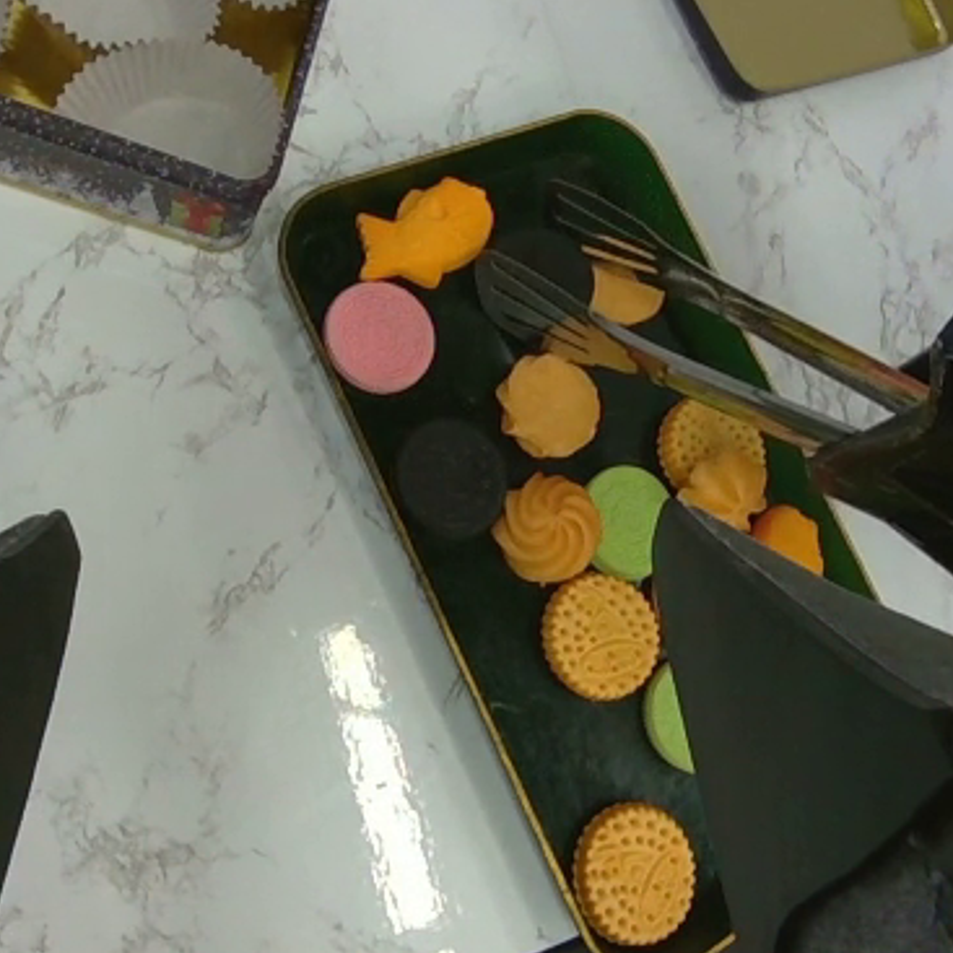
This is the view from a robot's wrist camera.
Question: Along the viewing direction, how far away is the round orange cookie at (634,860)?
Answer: Around 36.7 centimetres.

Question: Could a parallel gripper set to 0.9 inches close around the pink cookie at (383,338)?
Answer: no

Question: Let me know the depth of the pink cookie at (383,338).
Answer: Depth: 39.4 centimetres.

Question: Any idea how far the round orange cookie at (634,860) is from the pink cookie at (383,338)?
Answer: About 21.3 centimetres apart.

